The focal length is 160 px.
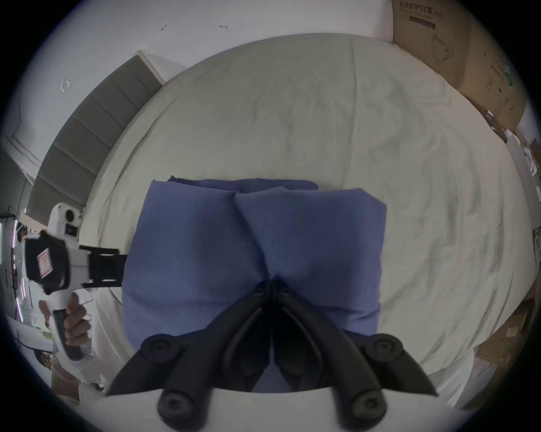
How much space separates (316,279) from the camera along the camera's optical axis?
0.106 metres

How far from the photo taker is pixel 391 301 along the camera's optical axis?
0.088 metres

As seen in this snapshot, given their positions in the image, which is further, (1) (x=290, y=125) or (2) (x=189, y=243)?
(1) (x=290, y=125)

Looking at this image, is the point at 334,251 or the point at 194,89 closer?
the point at 334,251

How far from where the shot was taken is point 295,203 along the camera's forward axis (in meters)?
0.123

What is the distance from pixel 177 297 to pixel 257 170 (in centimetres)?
15.7

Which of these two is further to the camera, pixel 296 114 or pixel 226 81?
pixel 226 81

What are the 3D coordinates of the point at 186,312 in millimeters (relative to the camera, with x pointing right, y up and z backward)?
(-84, -98, -129)

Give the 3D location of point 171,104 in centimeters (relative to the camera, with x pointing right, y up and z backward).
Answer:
(-29.4, 33.3, -34.1)

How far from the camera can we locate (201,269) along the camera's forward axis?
134 mm

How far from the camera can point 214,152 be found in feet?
0.616

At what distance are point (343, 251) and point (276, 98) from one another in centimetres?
22.7

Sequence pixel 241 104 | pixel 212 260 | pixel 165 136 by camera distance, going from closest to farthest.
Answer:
pixel 212 260 → pixel 241 104 → pixel 165 136

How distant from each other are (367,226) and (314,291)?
2.43 inches

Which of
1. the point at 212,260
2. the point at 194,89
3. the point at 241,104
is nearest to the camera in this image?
the point at 212,260

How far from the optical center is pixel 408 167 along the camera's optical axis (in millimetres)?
117

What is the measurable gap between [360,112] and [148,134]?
0.473 meters

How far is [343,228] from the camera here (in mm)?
109

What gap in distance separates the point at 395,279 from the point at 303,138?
16.0cm

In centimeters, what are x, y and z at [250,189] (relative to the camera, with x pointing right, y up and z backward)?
(-1.9, 2.5, -15.0)

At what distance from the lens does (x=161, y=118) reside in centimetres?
32.0

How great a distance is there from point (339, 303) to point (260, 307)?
6.0 cm

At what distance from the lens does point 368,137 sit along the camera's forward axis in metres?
0.139
